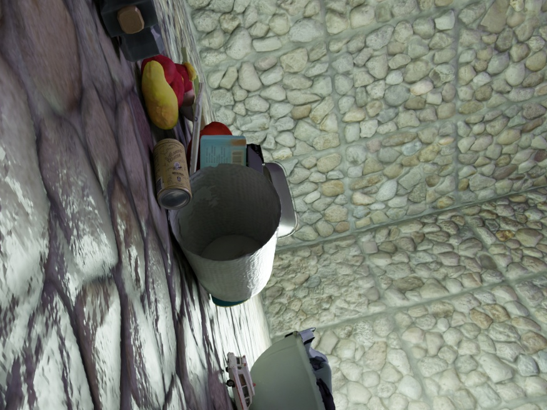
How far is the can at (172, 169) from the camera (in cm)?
65.2
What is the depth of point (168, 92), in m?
0.714
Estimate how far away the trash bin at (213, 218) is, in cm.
73.7
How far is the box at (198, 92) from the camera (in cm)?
116.0
